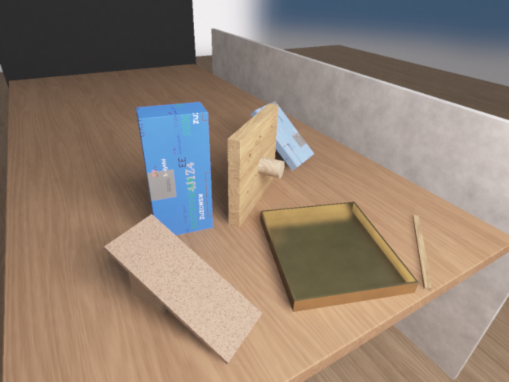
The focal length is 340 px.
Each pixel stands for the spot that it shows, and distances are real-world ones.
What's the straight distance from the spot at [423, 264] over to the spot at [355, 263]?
12.4 centimetres.
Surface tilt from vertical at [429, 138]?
0°.
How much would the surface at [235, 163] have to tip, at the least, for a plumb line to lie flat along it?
0°.
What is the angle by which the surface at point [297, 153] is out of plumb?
49°.
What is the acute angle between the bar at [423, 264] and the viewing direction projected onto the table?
16°.
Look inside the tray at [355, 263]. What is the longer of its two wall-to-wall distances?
22.9 centimetres.
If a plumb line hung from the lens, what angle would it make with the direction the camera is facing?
58°.
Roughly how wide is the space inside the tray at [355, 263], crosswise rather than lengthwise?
20.5 centimetres.
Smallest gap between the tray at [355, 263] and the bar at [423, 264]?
2.0 centimetres.
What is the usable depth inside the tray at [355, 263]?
2.1 centimetres.
